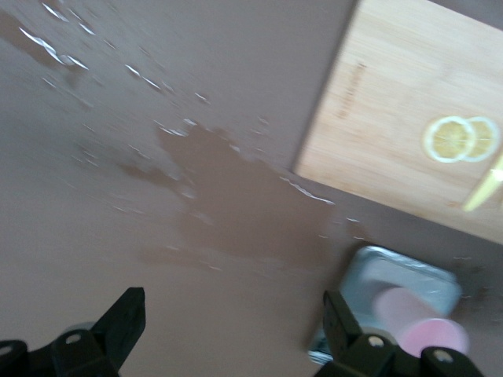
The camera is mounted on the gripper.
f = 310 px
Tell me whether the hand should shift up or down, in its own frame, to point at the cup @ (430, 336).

Go down.

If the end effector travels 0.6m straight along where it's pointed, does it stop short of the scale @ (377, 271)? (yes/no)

No.

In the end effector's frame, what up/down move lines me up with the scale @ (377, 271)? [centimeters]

Shift 6.4cm down.

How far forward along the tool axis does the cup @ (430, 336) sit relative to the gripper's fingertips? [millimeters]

The cup @ (430, 336): 157mm.

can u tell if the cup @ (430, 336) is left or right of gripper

Looks like right.

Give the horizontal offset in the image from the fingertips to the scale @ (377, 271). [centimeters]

Roughly 17.4cm right.

